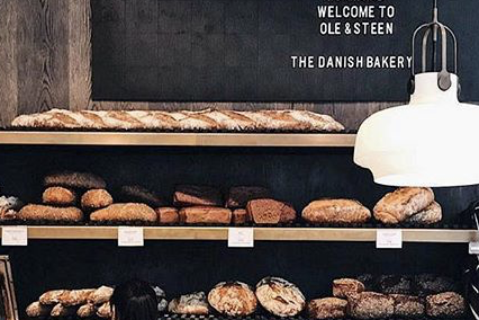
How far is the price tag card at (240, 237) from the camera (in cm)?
394.1
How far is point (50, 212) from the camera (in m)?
4.02
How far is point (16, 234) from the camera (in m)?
3.96
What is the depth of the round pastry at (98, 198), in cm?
410.5
